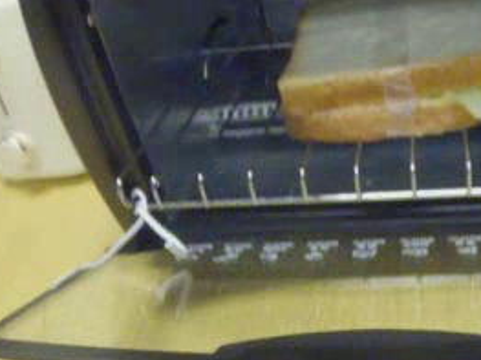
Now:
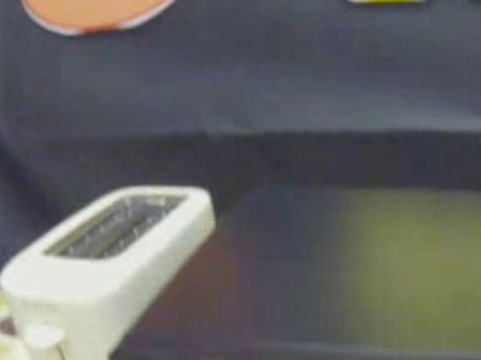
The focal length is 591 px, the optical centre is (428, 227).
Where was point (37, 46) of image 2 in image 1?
out of view
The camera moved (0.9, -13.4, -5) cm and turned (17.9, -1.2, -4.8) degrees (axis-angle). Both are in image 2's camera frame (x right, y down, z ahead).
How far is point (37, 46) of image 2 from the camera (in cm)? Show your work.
Match in image 1: out of view, so can't triangulate
Estimated depth ≈ 62.8 cm
